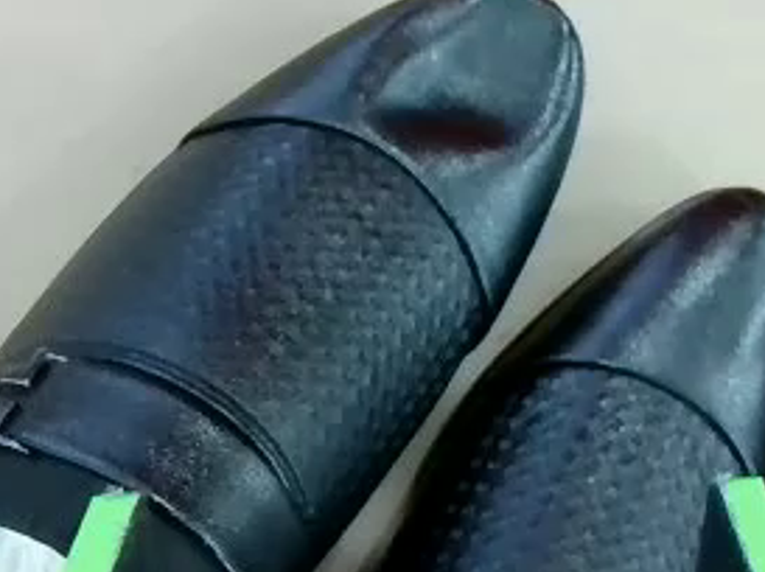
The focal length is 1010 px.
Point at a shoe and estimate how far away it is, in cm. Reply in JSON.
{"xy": [236, 354], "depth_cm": 19.0}
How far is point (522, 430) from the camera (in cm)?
22.2
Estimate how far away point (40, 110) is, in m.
0.256
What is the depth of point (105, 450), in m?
0.168
